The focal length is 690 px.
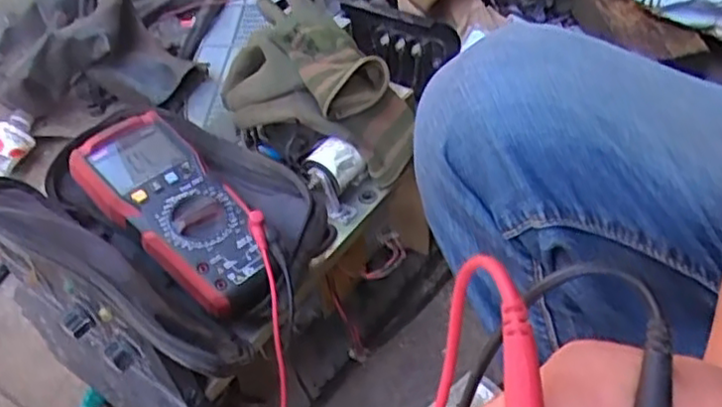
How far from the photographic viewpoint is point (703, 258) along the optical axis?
0.34m

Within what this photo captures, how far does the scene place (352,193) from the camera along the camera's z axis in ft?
2.15

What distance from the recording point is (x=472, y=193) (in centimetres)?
36.8

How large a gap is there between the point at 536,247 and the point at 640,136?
2.98 inches

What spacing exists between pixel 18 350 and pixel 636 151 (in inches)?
29.14

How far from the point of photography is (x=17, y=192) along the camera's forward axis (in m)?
0.53

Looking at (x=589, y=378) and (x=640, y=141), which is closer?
(x=589, y=378)

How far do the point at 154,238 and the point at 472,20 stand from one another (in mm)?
685

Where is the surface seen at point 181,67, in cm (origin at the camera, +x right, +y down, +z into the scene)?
(-28.0, -21.4, 108.5)

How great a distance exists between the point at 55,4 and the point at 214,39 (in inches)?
16.34

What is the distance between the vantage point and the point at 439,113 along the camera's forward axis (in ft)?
1.23

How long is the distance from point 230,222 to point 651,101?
31.9 cm

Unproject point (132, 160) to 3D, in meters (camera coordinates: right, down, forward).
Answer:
(-0.187, -0.035, 0.566)

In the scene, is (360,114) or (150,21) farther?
(150,21)

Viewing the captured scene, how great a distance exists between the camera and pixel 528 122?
341 mm

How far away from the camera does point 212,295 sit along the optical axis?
50.9 cm

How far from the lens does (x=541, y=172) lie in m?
0.34

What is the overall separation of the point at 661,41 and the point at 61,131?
943 millimetres

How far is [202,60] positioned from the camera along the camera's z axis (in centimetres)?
109.4

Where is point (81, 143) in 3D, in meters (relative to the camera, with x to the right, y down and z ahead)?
(-0.230, -0.049, 0.571)

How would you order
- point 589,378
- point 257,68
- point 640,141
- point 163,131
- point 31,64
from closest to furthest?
point 589,378, point 640,141, point 163,131, point 257,68, point 31,64

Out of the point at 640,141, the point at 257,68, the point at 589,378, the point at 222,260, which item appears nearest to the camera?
the point at 589,378

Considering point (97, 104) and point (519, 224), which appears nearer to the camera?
point (519, 224)
